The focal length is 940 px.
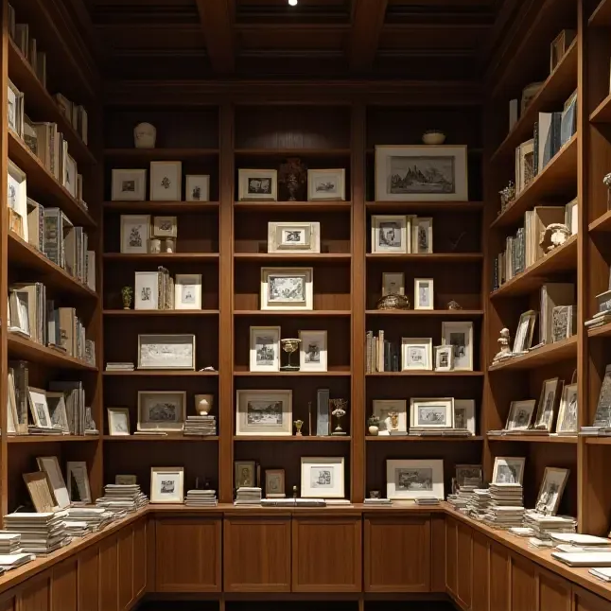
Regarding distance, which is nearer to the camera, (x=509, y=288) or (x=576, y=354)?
(x=576, y=354)

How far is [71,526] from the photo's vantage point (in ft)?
15.7

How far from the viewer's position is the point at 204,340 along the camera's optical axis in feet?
23.4

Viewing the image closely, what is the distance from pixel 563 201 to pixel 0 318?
3524 millimetres

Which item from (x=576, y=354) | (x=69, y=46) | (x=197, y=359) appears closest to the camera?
(x=576, y=354)

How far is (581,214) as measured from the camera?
15.1 ft

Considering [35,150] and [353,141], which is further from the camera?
[353,141]

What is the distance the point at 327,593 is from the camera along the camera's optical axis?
6504mm

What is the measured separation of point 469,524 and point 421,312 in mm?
1789

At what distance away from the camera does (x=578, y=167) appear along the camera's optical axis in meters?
4.67

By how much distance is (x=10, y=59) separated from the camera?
4708 mm

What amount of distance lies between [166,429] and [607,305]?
12.2 feet

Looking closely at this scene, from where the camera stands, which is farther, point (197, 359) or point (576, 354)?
point (197, 359)

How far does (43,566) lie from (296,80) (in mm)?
4390

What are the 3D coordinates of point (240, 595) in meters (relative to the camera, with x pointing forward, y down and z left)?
(6.52, 2.04, 0.46)

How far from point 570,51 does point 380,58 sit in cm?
236

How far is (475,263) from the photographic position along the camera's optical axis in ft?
23.7

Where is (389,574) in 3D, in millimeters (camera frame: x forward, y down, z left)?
(6513, 1889, -589)

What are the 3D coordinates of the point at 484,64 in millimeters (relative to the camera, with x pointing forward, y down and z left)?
(6937, -1726, -1289)

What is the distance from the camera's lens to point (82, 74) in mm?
6391

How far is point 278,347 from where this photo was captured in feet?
23.0

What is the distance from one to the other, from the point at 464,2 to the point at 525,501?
10.7ft

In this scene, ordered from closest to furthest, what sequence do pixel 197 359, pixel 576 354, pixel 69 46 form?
pixel 576 354, pixel 69 46, pixel 197 359
